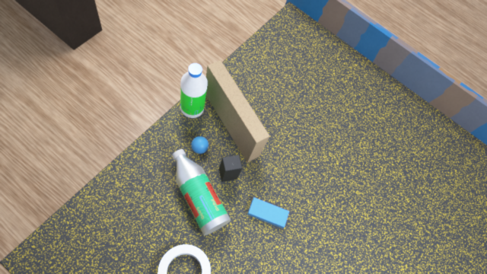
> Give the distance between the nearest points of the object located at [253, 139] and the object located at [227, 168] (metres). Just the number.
0.035
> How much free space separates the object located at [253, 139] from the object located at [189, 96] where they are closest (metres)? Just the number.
0.019
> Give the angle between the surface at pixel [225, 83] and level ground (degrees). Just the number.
1
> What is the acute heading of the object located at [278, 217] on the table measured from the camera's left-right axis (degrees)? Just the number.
20
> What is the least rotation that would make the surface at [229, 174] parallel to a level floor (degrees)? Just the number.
90
